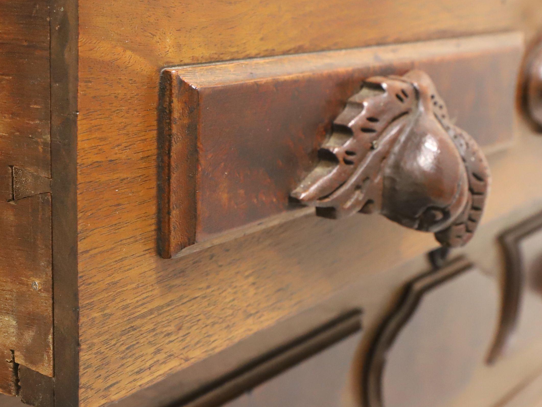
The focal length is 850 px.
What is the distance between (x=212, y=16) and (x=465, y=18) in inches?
8.9

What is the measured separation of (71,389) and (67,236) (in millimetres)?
53

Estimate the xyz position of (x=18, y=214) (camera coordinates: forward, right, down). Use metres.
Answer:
(0.28, -0.08, 0.00)

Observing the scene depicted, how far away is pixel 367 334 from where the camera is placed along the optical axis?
0.62 metres

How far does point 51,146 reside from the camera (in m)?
0.27

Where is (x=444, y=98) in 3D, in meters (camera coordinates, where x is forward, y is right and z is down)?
(0.45, 0.09, -0.06)

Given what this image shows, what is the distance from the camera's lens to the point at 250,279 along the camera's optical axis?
1.21 ft

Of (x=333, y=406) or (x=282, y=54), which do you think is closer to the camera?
(x=282, y=54)

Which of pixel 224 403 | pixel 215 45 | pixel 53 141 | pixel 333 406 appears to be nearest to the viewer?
pixel 53 141

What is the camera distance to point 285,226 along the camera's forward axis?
0.38 meters

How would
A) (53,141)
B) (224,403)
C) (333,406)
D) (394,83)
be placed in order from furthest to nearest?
(333,406)
(224,403)
(394,83)
(53,141)

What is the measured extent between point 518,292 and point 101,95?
2.05 ft

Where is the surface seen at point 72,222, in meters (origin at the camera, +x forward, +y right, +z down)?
(0.27, -0.06, 0.01)

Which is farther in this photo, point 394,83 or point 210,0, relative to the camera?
point 394,83

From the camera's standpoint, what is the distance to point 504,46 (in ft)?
1.69

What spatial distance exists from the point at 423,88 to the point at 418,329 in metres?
0.29

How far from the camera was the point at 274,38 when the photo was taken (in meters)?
0.35

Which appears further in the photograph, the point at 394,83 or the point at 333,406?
the point at 333,406

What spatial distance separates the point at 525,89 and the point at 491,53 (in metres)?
0.09

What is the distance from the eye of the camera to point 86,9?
26 cm

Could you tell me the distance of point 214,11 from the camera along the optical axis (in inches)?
12.3

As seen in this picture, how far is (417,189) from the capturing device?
1.23ft

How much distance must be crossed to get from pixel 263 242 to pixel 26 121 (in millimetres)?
134
